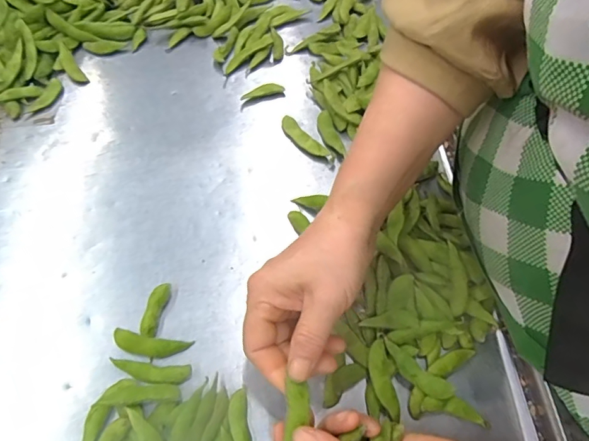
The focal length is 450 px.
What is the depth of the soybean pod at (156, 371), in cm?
35.0
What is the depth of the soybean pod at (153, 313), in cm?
37.4
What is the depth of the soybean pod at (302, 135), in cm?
46.9
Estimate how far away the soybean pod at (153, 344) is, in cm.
35.9
